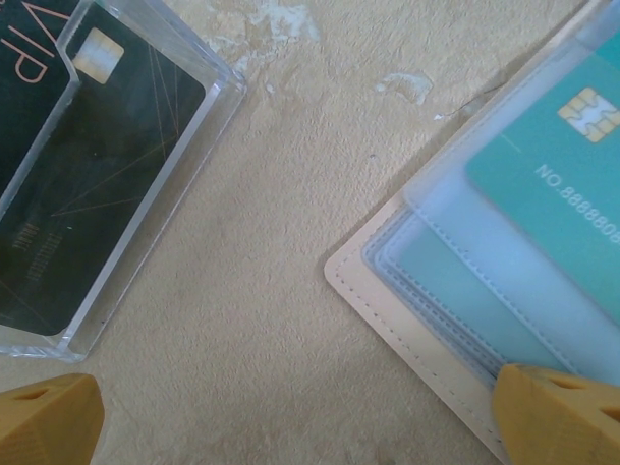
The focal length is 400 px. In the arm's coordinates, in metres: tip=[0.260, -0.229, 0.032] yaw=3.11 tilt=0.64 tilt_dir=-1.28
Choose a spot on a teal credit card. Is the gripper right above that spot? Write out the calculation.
Teal credit card: pixel (549, 172)
Where the gripper would land: (307, 373)
Gap right in the picture ≈ 0.060 m
Gap up in the picture ≈ 0.051 m
Picture right, in the arm's axes = (cos(yaw), sin(yaw)) = (cos(3.11), sin(3.11)) = (-1.000, 0.032)
Picture up, in the arm's axes = (-sin(yaw), cos(yaw)) = (-0.032, -1.000)
Move = gap right × picture right + gap up × picture up = 0.060 × (-1.000, 0.032) + 0.051 × (-0.032, -1.000) = (-0.062, -0.049) m
New position = tip + move = (0.260, -0.229) + (-0.062, -0.049) = (0.198, -0.278) m
Length of the move = √((-0.062)² + (-0.049)²) = 0.079 m
Lined up (within 0.02 m)? 0.079 ≥ 0.02, so no
